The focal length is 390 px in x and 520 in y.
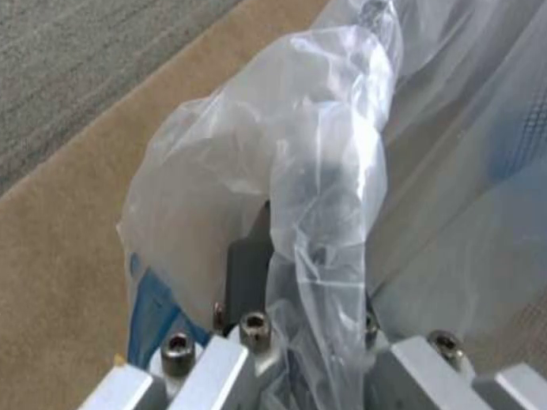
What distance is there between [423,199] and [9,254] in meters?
0.46

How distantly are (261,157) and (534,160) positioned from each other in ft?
0.49

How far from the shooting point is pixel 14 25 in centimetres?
57.2

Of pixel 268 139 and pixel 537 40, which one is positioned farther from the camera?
pixel 537 40

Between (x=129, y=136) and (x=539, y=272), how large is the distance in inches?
20.76

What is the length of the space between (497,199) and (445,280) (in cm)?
4.3

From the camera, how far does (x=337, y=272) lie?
0.342 feet

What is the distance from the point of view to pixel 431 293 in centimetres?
23.1

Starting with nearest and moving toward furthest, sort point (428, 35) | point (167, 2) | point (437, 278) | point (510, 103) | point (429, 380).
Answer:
point (429, 380) → point (428, 35) → point (510, 103) → point (437, 278) → point (167, 2)

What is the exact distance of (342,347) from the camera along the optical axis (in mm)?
99

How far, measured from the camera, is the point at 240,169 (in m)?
0.14

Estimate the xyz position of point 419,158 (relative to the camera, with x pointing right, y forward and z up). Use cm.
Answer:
(7.4, 20.4, 1.8)

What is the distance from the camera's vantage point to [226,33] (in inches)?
30.81

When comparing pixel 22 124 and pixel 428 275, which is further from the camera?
pixel 22 124

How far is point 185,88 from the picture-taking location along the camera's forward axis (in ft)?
2.20

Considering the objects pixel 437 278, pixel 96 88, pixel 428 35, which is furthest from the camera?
pixel 96 88

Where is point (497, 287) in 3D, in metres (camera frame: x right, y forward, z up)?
(0.124, 0.220, -0.035)

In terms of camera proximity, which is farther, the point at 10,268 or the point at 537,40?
the point at 10,268

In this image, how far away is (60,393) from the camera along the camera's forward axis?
0.41m

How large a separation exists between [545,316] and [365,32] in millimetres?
162

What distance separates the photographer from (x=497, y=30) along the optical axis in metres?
0.18

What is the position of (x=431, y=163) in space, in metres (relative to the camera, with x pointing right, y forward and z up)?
(0.082, 0.207, 0.016)

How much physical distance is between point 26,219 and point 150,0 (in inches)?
16.16
